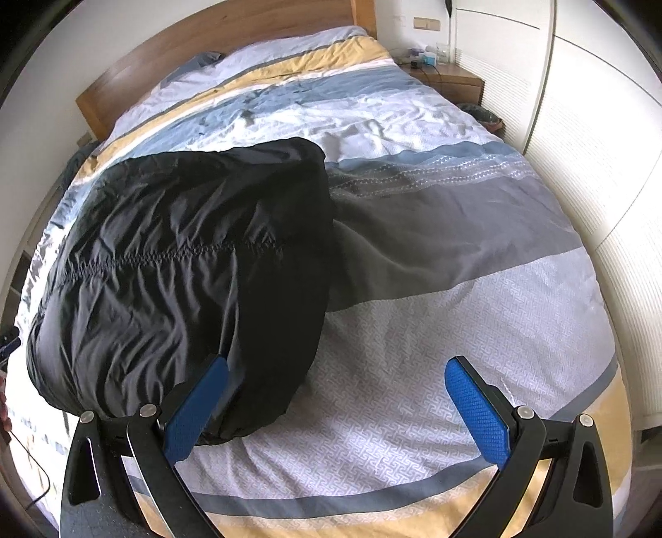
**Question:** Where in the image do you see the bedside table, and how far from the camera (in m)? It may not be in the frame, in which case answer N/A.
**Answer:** (x=451, y=79), 0.857 metres

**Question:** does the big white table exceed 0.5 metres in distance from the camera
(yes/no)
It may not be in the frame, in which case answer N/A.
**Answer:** N/A

